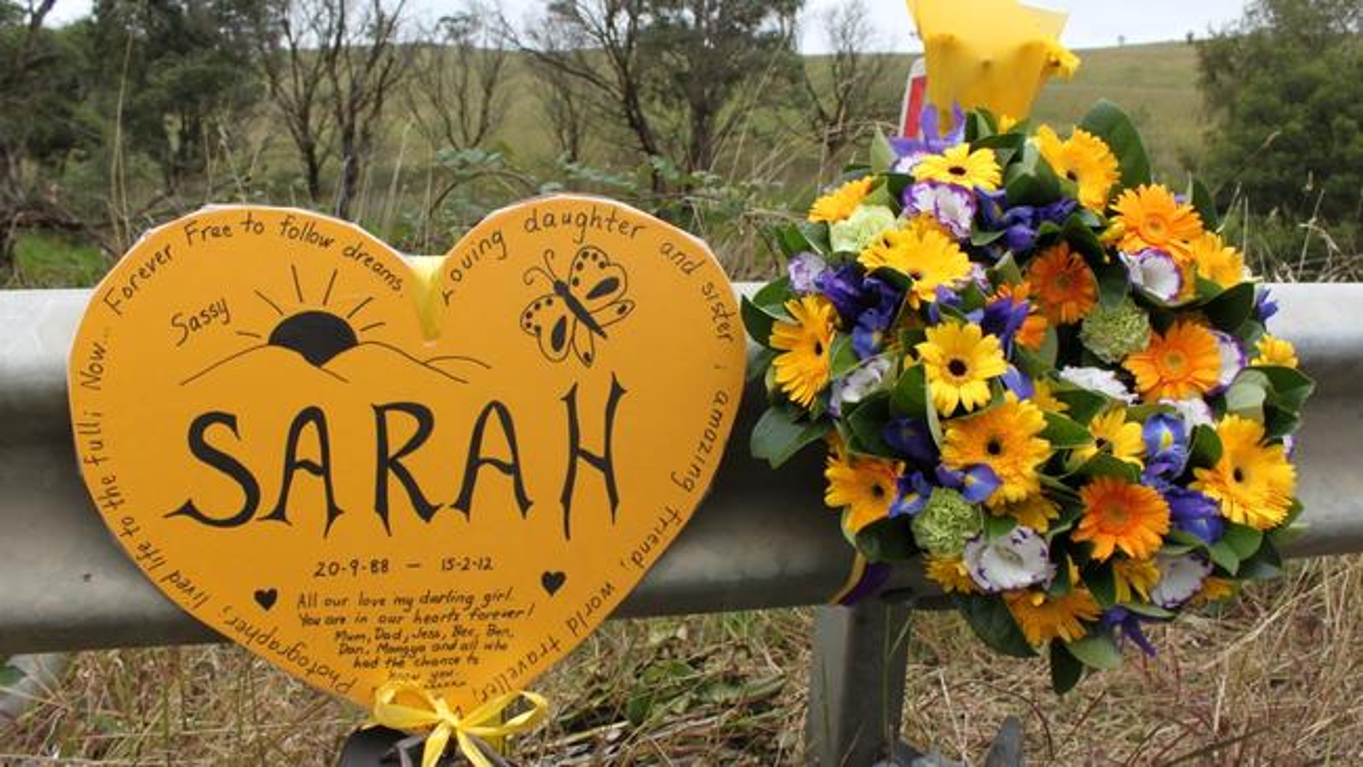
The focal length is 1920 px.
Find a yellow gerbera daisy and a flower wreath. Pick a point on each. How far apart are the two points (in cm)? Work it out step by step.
Yellow gerbera daisy: pixel (919, 258), depth: about 167.0 cm
Flower wreath: pixel (1036, 380), depth: about 167.4 cm
Difference across the image: about 14.7 cm
Depth difference = 167.4 - 167.0 = 0.4 cm
Straight-line distance = sqrt(difference across the image^2 + depth difference^2) = sqrt(14.7^2 + 0.4^2) = 14.7 cm
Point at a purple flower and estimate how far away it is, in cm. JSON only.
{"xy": [1020, 218], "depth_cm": 169.9}
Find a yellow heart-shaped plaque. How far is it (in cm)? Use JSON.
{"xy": [403, 430], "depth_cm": 172.0}
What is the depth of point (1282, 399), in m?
1.745
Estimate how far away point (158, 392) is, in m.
1.677
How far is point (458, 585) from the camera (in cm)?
177.0
